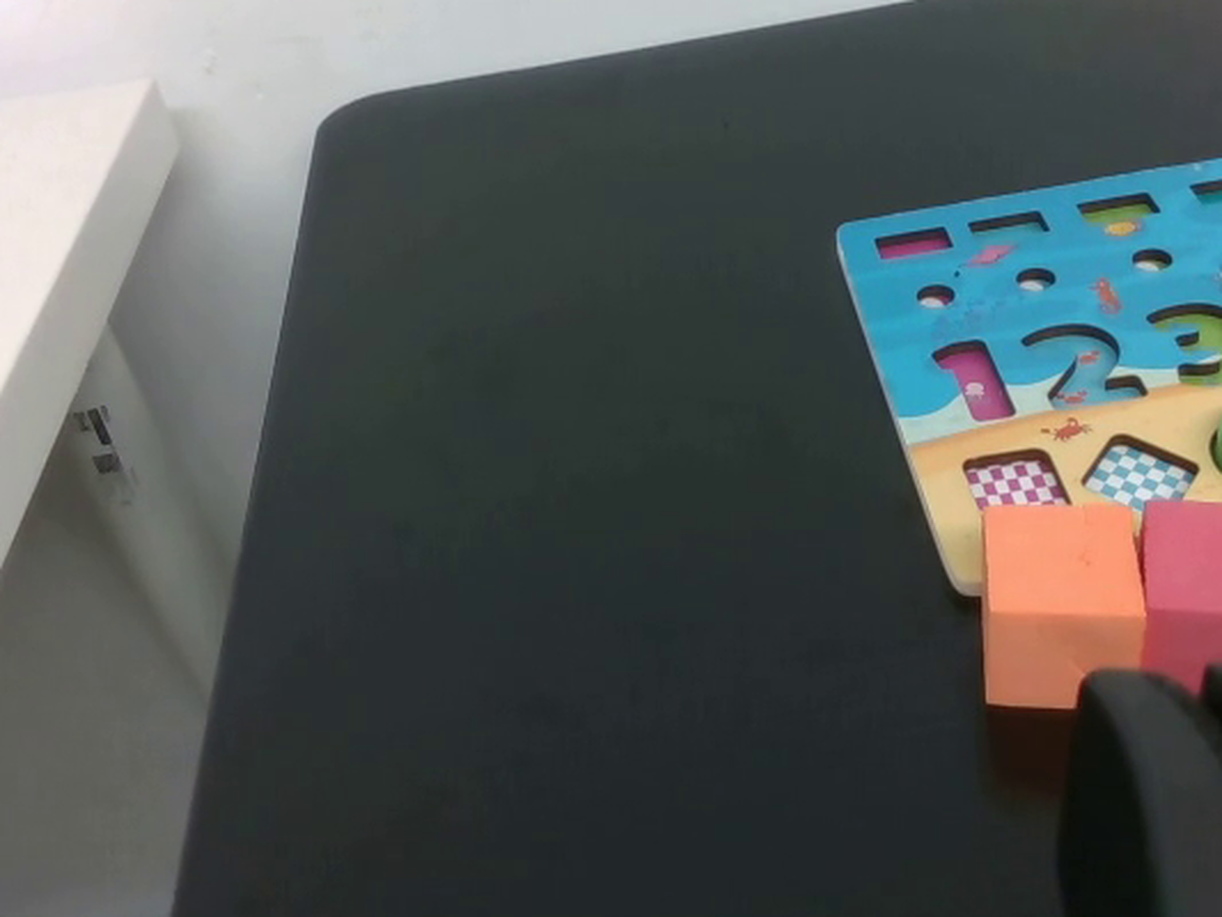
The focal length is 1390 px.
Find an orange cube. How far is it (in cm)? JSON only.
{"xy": [1062, 585], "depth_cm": 32.0}
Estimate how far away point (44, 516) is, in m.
0.630
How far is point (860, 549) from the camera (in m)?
0.377
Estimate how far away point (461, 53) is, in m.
0.627
